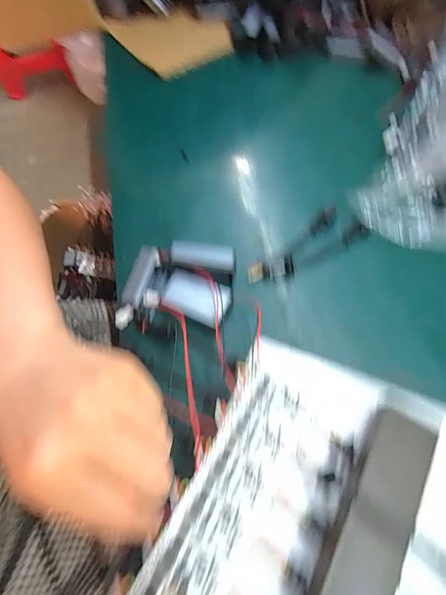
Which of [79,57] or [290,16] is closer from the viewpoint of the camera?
[290,16]

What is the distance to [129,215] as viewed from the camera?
692mm

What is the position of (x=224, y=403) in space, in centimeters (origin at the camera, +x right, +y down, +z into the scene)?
(0.1, 6.4, 20.1)

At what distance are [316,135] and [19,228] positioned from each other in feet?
1.35

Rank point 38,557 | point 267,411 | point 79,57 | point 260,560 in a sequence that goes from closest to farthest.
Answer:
point 260,560, point 267,411, point 38,557, point 79,57

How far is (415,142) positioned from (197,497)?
310 mm

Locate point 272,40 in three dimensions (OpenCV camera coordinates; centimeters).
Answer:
(6.3, -32.9, 42.8)

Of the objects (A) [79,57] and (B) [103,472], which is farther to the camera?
(A) [79,57]

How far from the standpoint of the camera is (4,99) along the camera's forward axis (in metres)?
1.56

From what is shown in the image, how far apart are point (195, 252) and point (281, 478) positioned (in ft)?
0.54

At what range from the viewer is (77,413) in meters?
0.13

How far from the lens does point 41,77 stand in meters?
1.47

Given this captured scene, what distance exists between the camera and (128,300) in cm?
24.6

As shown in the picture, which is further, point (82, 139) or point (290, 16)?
point (82, 139)

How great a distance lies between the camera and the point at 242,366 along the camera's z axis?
0.21 metres

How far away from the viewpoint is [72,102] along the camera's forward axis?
1442mm

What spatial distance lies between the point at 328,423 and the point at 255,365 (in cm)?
5.4

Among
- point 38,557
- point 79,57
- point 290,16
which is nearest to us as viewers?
point 38,557

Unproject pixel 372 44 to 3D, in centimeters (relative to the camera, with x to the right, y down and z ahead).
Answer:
(17.9, -30.4, 40.1)

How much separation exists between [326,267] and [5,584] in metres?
0.33

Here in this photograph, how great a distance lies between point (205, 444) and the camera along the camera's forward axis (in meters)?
0.19

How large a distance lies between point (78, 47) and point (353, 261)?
5.082ft

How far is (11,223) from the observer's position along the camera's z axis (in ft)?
0.80
